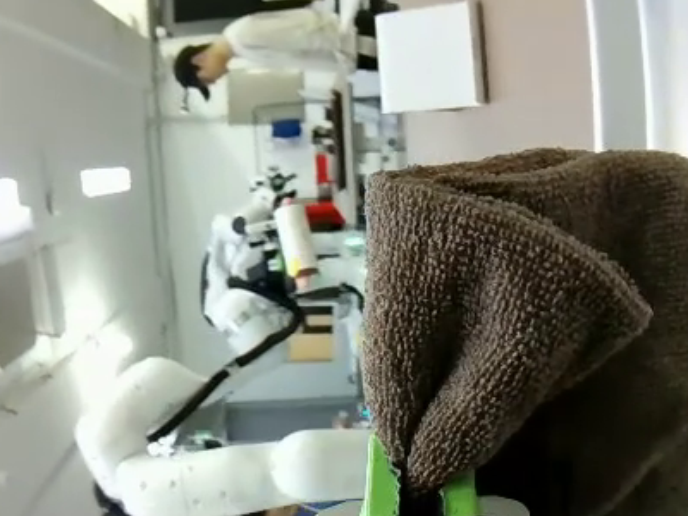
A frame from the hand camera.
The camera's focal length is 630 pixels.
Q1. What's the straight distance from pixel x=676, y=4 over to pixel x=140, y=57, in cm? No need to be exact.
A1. 593

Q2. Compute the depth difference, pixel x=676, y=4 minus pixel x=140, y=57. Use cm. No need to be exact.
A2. -526

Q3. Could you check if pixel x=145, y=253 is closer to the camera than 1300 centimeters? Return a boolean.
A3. true

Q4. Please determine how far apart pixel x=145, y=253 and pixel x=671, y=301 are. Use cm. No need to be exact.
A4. 557

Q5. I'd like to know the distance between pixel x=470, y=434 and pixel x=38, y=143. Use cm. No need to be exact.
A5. 385

